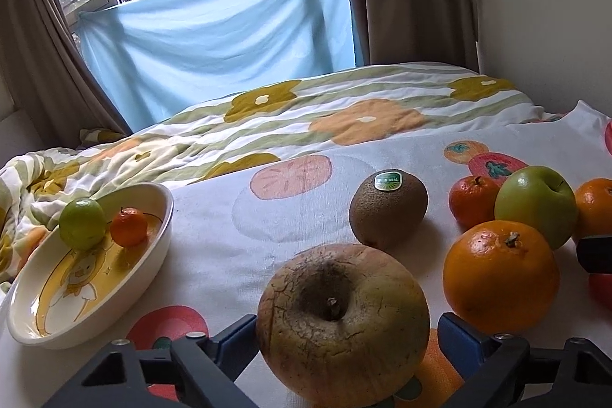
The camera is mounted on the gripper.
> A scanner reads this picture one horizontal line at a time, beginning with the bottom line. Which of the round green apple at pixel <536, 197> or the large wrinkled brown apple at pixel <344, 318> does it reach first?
the large wrinkled brown apple
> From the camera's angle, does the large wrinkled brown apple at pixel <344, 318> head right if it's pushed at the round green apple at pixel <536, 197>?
yes
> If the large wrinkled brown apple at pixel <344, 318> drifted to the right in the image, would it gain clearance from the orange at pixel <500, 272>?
no
